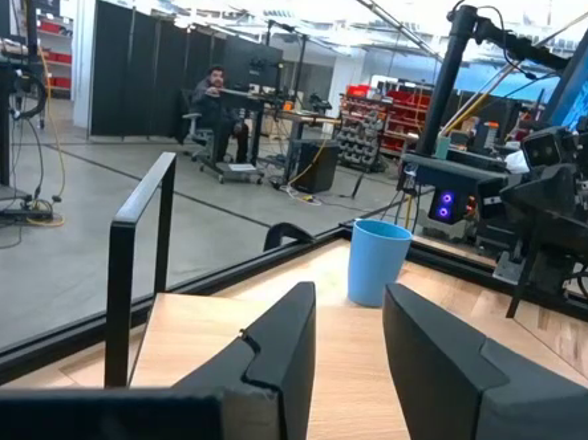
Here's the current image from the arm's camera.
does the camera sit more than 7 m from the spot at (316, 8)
No.
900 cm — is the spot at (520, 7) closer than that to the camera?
Yes.
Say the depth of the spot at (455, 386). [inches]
2.5 in.
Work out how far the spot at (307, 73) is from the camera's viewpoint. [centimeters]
510.9 cm.
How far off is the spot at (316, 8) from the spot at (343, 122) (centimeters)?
140.3 cm.
